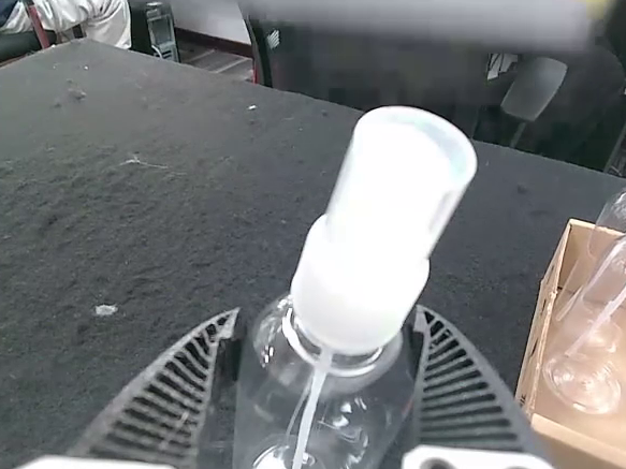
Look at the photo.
The nearer to the camera, of pixel (244,298) and pixel (122,230), is pixel (244,298).
The nearer to the camera, of pixel (147,308) and pixel (69,59), is pixel (147,308).
The nearer to the camera, of pixel (507,423) and pixel (149,87), is pixel (507,423).
Pixel (507,423) lies at a distance from pixel (244,298) of about 22.9 cm.
